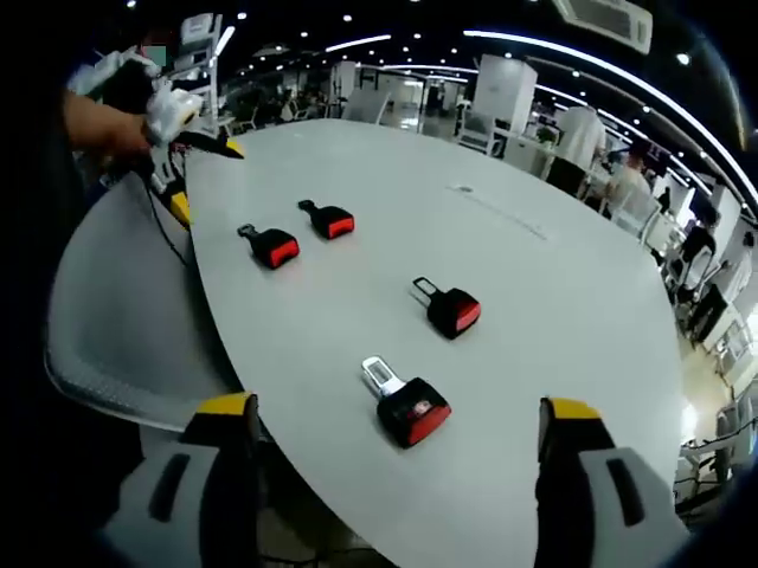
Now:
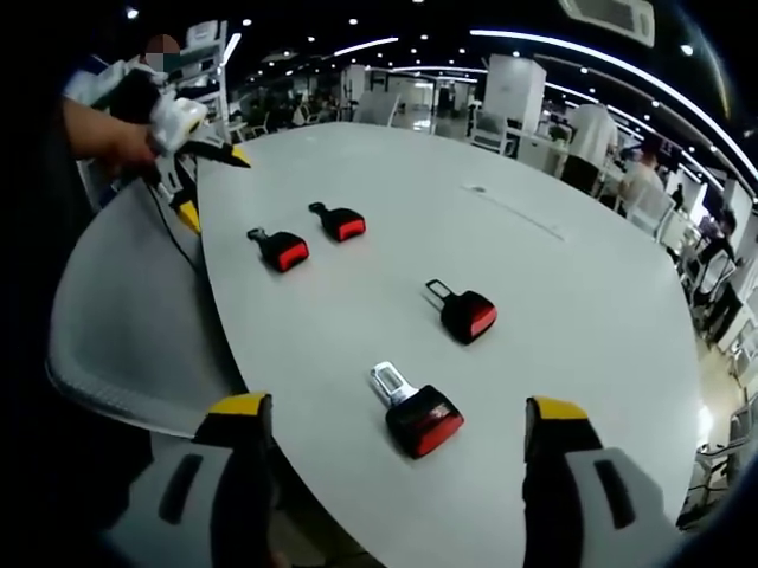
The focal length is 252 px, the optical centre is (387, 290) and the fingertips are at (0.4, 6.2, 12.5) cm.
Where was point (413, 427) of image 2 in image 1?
[404, 417]
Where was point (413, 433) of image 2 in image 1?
[405, 423]
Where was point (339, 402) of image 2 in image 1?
[330, 396]
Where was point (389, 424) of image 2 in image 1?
[380, 415]
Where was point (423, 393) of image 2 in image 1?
[412, 385]
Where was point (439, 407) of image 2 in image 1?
[428, 398]
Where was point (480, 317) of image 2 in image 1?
[465, 313]
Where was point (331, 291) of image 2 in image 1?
[320, 288]
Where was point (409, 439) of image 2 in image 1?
[400, 430]
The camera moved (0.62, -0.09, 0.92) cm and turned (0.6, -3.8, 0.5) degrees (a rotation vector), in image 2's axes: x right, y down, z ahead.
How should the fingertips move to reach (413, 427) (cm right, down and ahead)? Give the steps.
In image 1: (404, 417)
Lens distortion: too large to triangulate
Estimated depth ≈ 16.7 cm
Right of the camera ≈ 2.0 cm
Down from the camera ≈ 10.2 cm
From the fingertips = (right, down, depth) - fingertips = (2.0, 10.2, 16.7) - (0.4, 6.2, 12.5) = (1.6, 4.0, 4.2) cm
Between the fingers? no
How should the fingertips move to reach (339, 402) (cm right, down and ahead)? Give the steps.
In image 1: (330, 396)
Lens distortion: small
Corrected for the turn = (330, 396) rotated by (-0.6, 3.8, -0.5) degrees = (348, 398)
Disparity in x = 348 - 339 = 9 px, too small to triangulate
Estimated depth ≈ 20.3 cm
Right of the camera ≈ -4.2 cm
Down from the camera ≈ 9.9 cm
From the fingertips = (right, down, depth) - fingertips = (-4.2, 9.9, 20.3) - (0.4, 6.2, 12.5) = (-4.6, 3.7, 7.8) cm
Between the fingers? no
